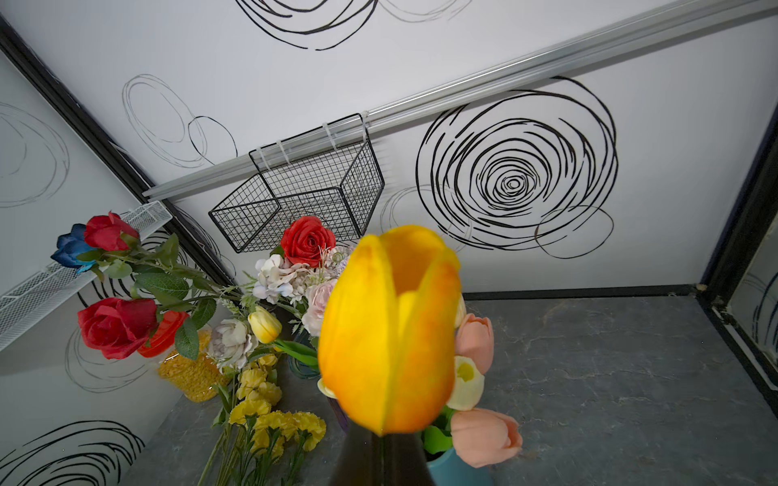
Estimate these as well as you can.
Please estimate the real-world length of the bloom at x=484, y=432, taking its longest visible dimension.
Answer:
Best guess, 4.5 centimeters.
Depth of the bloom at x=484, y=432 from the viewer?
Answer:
Around 18.5 centimeters.
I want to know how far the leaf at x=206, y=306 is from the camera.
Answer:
Somewhere near 40.6 centimeters.
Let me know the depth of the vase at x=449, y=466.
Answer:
Maybe 25.4 centimeters.
